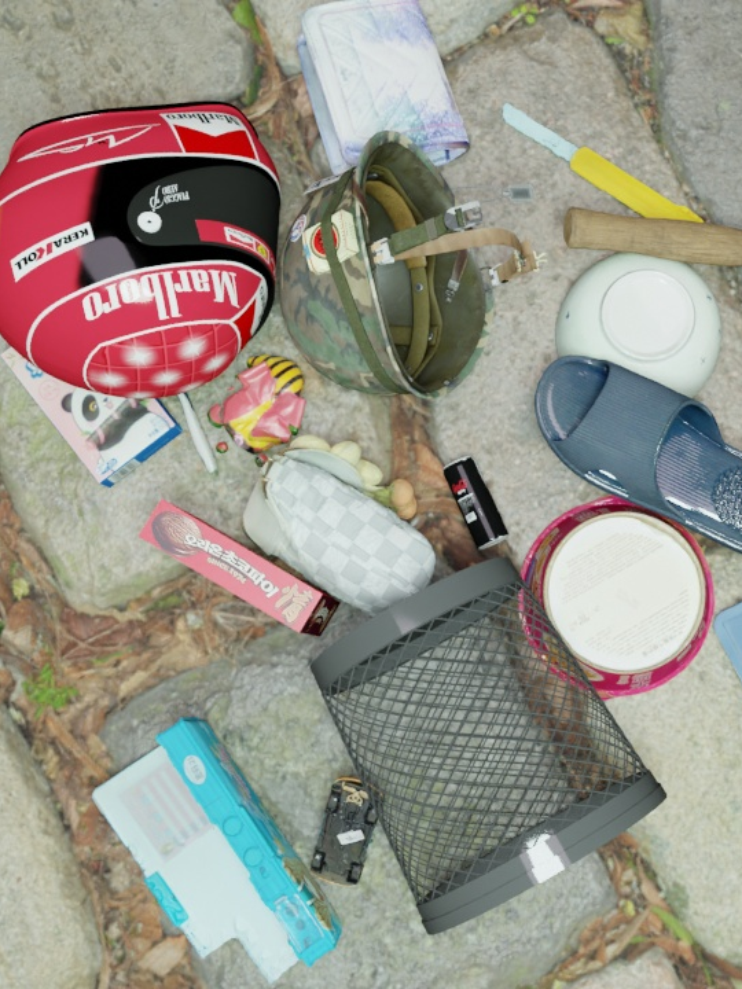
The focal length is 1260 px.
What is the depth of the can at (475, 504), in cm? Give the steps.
Endpoints: (456, 460), (495, 548)
Real span ~ 8.6 cm
Span in the image = sqrt((495 - 456)**2 + (548 - 460)**2) = 96 px
Distance from the camera = focal length * real span / span in the image = 1260 * 8.6 / 96 = 112.9 cm
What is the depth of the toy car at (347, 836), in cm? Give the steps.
Endpoints: (360, 779), (332, 882)
Real span ~ 9.2 cm
Span in the image = sqrt((360 - 332)**2 + (882 - 779)**2) = 107 px
Distance from the camera = focal length * real span / span in the image = 1260 * 9.2 / 107 = 108.3 cm
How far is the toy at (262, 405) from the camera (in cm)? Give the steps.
Endpoints: (298, 364), (236, 442)
Real span ~ 9.0 cm
Span in the image = sqrt((298 - 236)**2 + (442 - 364)**2) = 100 px
Distance from the camera = focal length * real span / span in the image = 1260 * 9.0 / 100 = 113.4 cm
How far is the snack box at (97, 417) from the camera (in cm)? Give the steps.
Endpoints: (10, 348), (115, 484)
Real span ~ 15.6 cm
Span in the image = sqrt((115 - 10)**2 + (484 - 348)**2) = 172 px
Distance from the camera = focal length * real span / span in the image = 1260 * 15.6 / 172 = 114.3 cm
